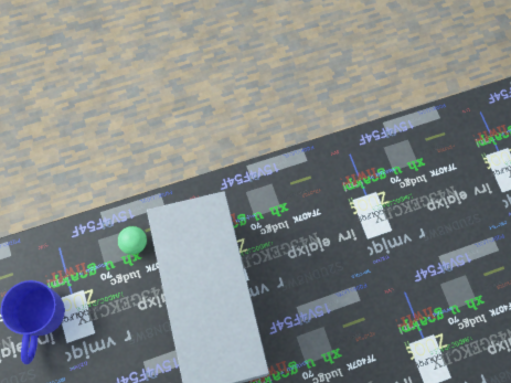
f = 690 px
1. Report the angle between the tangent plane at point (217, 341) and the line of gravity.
~90 degrees
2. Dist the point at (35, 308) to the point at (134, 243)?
~17.5 centimetres
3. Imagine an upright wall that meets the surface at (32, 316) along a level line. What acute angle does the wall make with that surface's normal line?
~0 degrees
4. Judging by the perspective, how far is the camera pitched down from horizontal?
~74 degrees
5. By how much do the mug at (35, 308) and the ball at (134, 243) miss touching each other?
~11.1 centimetres
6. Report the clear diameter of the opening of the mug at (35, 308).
~7.1 centimetres
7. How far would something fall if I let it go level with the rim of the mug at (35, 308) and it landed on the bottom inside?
~5.9 centimetres
